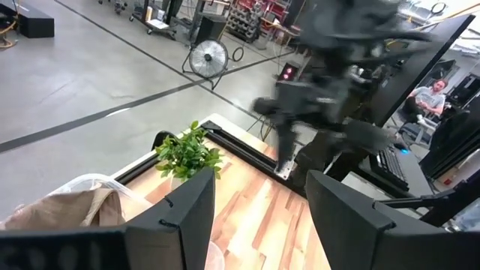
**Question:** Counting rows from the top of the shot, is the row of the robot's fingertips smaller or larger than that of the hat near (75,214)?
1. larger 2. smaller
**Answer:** 2. smaller

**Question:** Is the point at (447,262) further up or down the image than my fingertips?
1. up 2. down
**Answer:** 2. down

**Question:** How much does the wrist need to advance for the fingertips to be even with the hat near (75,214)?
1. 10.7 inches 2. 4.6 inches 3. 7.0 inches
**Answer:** 3. 7.0 inches

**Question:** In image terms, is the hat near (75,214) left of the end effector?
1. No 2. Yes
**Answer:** 2. Yes

